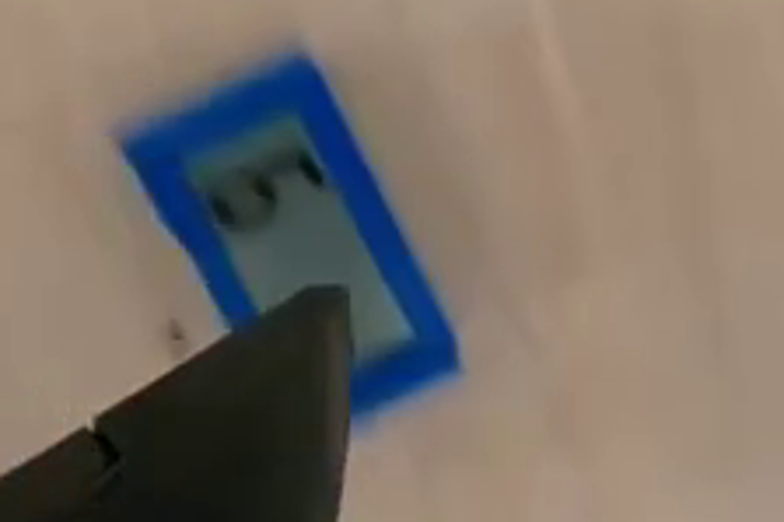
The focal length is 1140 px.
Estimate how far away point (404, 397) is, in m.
0.195
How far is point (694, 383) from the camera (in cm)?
21.8
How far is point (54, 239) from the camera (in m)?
0.195
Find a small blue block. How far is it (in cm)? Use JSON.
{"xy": [253, 169], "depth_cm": 18.7}
